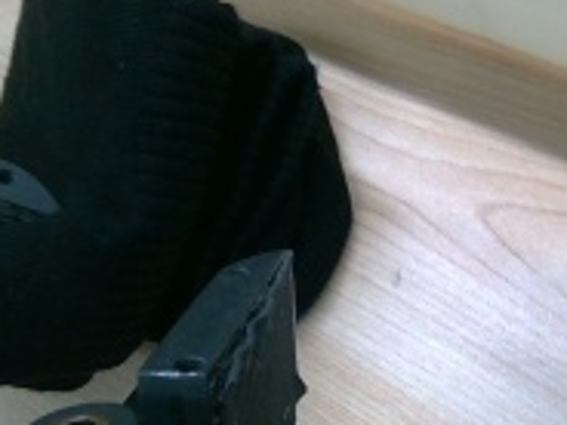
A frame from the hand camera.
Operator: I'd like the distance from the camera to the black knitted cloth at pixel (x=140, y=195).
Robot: It's about 0.14 m away.
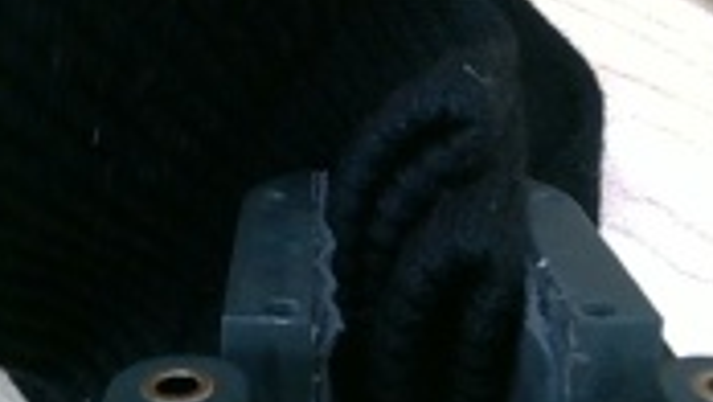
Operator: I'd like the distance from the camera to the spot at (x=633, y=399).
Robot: It's about 0.07 m away.
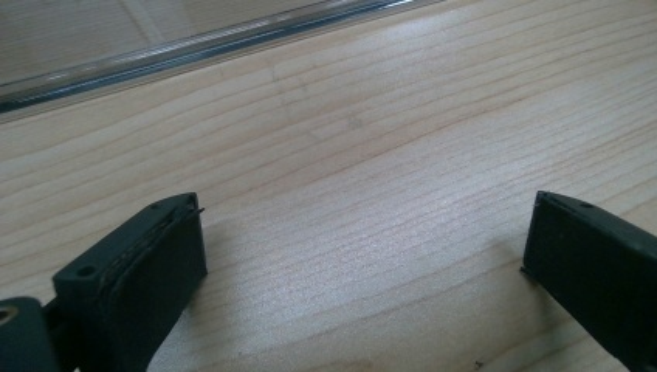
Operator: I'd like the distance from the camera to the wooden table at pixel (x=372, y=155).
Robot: It's about 0.11 m away.
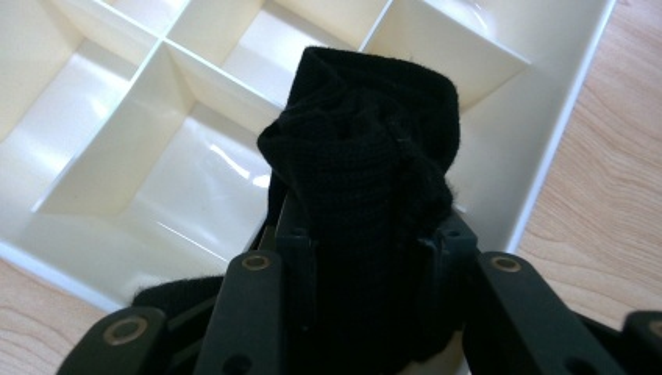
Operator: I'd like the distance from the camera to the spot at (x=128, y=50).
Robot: It's about 0.13 m away.
